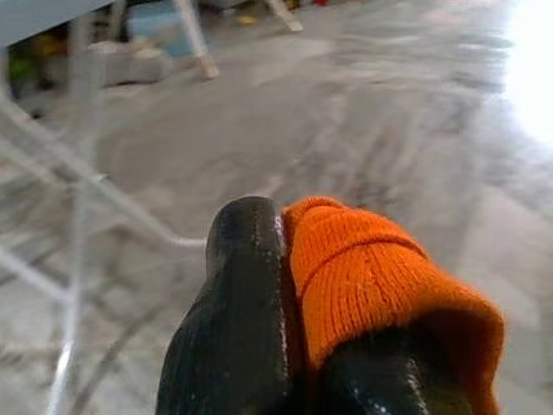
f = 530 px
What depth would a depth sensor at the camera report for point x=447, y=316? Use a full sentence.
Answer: The image puts point x=447, y=316 at a depth of 6.2cm.
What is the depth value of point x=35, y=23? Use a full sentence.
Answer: In this image, the depth of point x=35, y=23 is roughly 49.3cm.
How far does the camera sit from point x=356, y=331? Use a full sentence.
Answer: In camera coordinates, point x=356, y=331 has a depth of 5.9cm.
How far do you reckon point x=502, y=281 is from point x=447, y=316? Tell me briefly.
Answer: Straight-line distance, point x=502, y=281 to point x=447, y=316: 109.9cm.
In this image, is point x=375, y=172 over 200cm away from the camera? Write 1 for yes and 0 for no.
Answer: 0
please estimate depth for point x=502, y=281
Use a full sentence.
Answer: The estimated depth of point x=502, y=281 from the camera is 106.4cm.
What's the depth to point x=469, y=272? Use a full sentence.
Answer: In camera coordinates, point x=469, y=272 has a depth of 108.6cm.
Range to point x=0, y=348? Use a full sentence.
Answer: The estimated depth of point x=0, y=348 from the camera is 100.5cm.
